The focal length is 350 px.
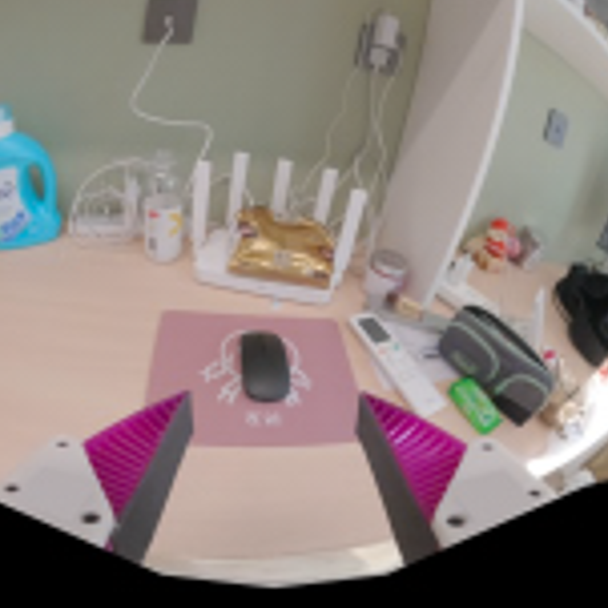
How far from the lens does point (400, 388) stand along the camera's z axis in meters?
0.448

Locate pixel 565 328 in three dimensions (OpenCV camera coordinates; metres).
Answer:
(0.651, 0.079, 0.686)

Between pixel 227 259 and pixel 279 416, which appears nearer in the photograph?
pixel 279 416

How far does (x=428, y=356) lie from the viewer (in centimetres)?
52.2

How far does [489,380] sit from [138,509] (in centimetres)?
48.3

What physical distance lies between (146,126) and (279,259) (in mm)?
349

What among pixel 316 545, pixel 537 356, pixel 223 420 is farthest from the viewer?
pixel 537 356

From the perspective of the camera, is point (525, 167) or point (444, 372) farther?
point (525, 167)

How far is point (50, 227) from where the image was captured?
0.524 meters

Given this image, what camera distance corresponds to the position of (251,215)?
51.2cm

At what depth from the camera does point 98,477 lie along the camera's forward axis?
0.276 ft

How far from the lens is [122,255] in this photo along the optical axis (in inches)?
22.04

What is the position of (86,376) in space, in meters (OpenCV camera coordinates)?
(-0.262, 0.096, 0.366)

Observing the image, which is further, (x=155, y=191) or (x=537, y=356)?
(x=155, y=191)

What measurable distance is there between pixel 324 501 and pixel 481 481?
0.288 meters

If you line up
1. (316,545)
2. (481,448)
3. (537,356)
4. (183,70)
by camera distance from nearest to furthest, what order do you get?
(481,448) < (316,545) < (537,356) < (183,70)

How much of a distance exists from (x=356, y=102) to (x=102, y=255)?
0.544 meters

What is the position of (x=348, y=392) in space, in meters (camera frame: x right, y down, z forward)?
(0.058, 0.115, 0.444)

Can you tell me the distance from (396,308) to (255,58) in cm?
48.9

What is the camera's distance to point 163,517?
0.273 metres

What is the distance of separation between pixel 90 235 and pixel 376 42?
0.638 m

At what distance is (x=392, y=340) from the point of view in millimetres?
508

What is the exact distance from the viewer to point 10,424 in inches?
10.84
